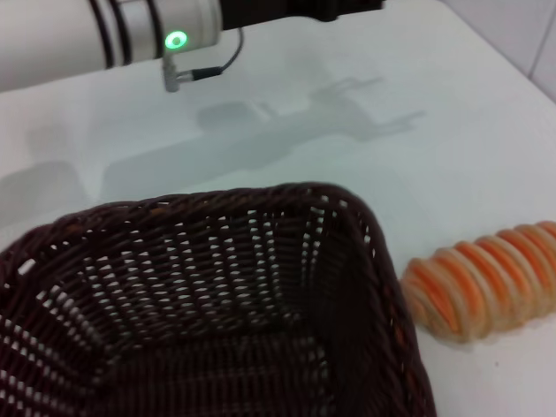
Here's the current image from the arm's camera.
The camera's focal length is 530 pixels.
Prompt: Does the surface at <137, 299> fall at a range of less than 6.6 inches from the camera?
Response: no

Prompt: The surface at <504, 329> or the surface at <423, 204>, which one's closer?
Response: surface at <504, 329>

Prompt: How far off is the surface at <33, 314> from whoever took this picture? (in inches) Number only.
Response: 11.7

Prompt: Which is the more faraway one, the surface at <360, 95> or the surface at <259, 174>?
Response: surface at <360, 95>

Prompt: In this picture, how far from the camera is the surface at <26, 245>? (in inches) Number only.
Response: 11.5

